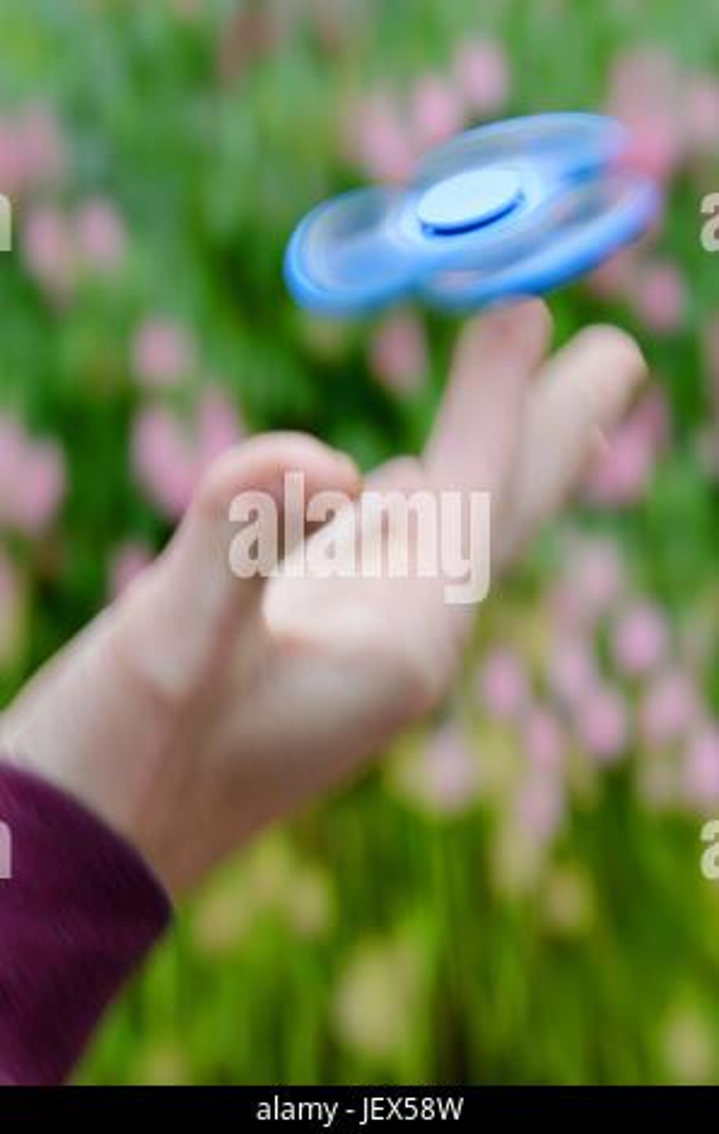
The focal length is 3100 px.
- distance from camera to the spinner center cap?
[a] 60.4cm [b] 118.5cm
- a
- Work out how long the spinner center cap is.
[a] 4.2cm [b] 2.1cm
- b
- Next, the distance between the blue fidget spinner at column 478, row 220 and the spinner center cap at column 469, row 199.
- 1.1cm
